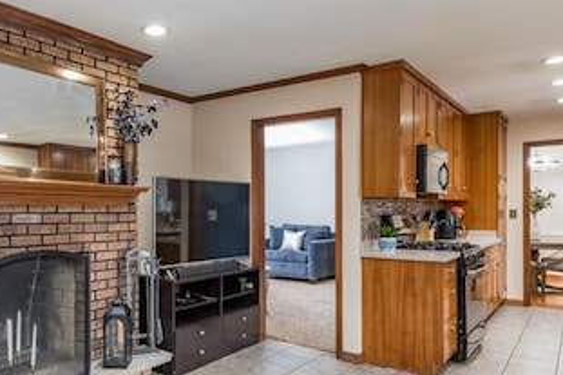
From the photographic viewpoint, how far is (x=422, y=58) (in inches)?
158

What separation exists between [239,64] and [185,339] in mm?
2186

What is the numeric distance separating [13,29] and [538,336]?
207 inches

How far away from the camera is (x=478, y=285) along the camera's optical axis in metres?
4.64

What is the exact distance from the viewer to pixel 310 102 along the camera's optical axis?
4359 millimetres

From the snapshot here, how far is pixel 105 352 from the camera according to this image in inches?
118

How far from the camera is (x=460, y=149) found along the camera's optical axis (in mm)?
6090

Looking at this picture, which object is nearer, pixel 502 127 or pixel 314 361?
pixel 314 361

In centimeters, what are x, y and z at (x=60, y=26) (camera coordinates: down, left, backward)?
(-101, 139, -289)

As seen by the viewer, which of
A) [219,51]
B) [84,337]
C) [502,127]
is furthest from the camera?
[502,127]

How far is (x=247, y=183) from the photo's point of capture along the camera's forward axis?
4556 mm

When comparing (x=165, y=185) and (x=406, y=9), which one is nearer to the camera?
(x=406, y=9)

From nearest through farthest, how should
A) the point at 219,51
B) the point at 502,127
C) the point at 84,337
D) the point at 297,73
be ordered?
the point at 84,337, the point at 219,51, the point at 297,73, the point at 502,127

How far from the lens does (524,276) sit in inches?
261

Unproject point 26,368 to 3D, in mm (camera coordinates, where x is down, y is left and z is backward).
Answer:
(1055, 1482, -2546)

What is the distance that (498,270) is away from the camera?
6.26 meters

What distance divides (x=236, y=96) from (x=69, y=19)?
2080 mm

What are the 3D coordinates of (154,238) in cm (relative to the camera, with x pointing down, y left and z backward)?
(39, 99, -361)

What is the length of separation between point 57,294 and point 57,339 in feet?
0.92

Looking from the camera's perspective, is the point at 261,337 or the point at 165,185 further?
the point at 261,337

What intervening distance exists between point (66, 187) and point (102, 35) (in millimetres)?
1095

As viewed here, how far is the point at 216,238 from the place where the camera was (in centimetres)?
412

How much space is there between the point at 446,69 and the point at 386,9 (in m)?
1.54
